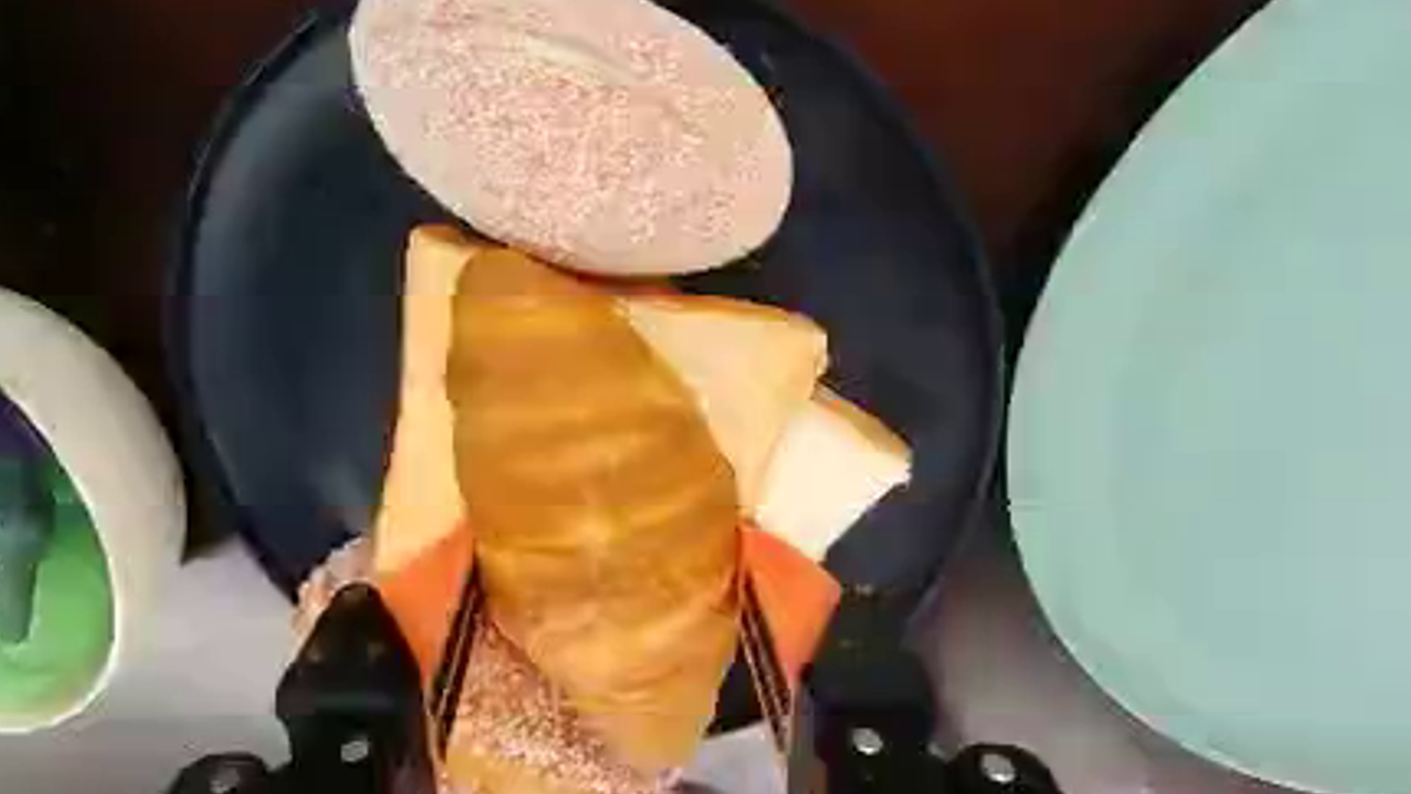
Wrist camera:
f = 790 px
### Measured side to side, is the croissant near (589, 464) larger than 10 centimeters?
no

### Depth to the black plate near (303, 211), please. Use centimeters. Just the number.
23.9

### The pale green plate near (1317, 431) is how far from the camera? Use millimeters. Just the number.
209

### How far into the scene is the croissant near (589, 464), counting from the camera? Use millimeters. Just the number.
165

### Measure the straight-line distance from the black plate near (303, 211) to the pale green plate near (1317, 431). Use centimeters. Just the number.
29.3

